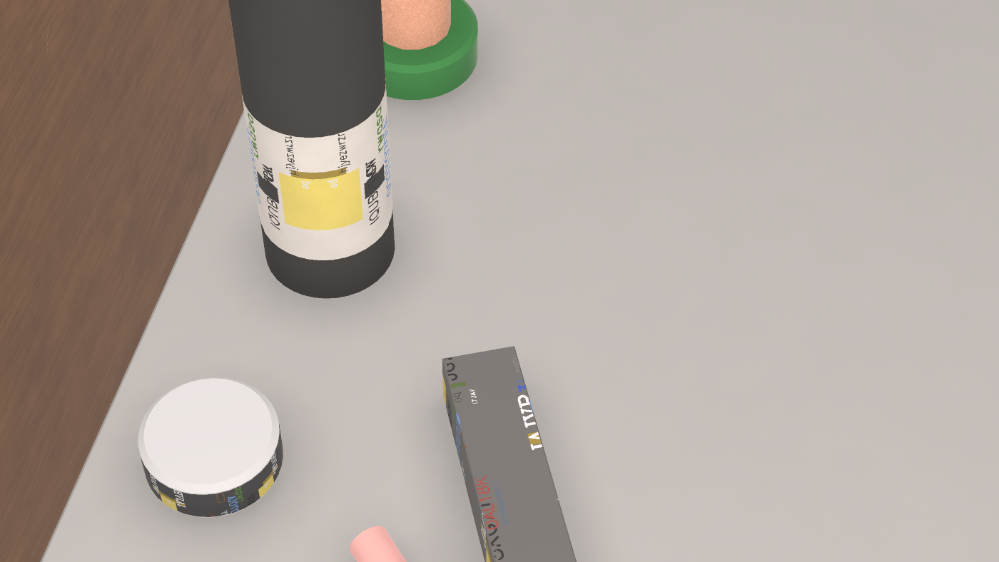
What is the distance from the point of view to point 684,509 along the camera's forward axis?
42.40 inches

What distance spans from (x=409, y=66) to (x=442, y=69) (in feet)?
0.080

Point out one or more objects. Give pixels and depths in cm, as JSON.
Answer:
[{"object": "can", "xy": [210, 446], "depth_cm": 106.0}]

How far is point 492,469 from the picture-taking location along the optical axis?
1045 mm

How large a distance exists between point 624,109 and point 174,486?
44.7cm

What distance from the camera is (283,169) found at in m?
1.083

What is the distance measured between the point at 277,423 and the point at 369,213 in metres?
0.150

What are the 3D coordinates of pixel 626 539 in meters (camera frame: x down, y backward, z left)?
(0.155, -1.063, -0.076)

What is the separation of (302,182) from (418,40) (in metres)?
0.222

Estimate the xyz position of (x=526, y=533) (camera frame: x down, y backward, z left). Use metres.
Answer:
(0.145, -1.018, -0.016)

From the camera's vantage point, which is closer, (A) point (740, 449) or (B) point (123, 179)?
(A) point (740, 449)

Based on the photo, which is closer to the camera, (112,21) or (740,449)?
(740,449)

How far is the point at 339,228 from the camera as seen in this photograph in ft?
3.686

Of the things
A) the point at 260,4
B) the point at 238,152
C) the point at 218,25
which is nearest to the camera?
the point at 260,4

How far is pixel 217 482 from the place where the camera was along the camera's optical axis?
1.045m

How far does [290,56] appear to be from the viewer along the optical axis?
3.295 ft

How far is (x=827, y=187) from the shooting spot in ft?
4.077

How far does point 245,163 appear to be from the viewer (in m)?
1.252
